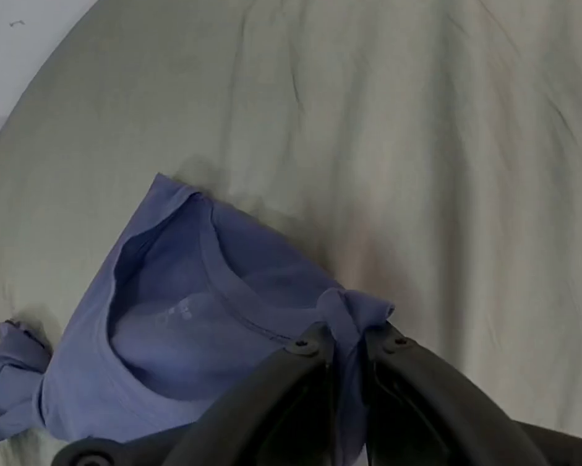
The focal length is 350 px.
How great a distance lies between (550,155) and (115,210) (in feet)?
1.116

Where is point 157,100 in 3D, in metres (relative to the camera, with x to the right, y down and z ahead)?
(-0.141, -0.128, 0.331)

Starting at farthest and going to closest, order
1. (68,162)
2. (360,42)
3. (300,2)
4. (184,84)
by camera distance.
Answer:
(68,162) > (184,84) > (300,2) > (360,42)

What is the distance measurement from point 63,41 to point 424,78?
42.01 inches

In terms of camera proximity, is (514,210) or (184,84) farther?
(184,84)

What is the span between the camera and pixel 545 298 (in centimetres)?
13.1

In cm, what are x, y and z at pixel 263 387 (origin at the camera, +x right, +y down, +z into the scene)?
(-0.7, 3.6, 7.9)

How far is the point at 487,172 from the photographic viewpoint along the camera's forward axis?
156mm

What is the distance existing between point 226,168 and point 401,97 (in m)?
0.130

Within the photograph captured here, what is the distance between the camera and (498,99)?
0.160 m

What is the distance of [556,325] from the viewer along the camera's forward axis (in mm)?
126

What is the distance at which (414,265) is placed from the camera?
166 millimetres

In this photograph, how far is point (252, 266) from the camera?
7.91 inches

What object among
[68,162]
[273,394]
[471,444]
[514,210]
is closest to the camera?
[471,444]

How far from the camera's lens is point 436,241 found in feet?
0.536

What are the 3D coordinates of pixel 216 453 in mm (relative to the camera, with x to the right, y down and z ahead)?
(-15, 41, 57)

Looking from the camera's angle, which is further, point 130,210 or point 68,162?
point 68,162

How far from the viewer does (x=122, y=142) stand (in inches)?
13.53

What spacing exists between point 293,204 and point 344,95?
0.078 m

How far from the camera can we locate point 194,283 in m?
0.217

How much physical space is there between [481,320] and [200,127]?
24.5cm

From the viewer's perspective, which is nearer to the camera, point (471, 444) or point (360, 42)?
point (471, 444)
